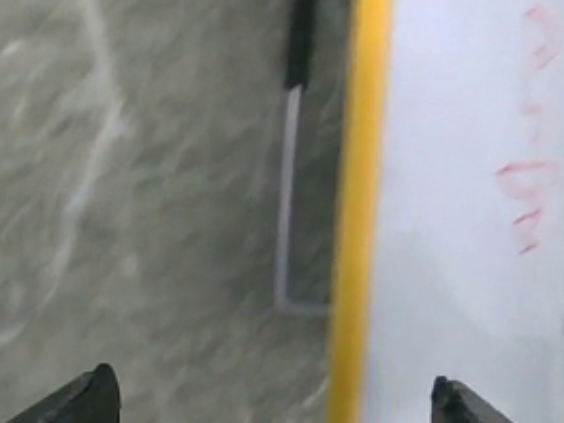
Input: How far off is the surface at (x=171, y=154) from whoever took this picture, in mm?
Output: 349 mm, roughly.
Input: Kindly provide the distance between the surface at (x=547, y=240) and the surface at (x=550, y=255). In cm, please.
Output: Just about 0.9 cm.
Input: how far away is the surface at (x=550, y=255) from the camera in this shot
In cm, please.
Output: I'd estimate 33.2 cm.
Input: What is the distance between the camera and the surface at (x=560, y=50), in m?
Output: About 0.322 m from the camera.
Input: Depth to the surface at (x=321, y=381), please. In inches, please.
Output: I'd say 14.8 in.
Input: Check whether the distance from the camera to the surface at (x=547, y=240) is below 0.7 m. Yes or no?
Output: Yes.
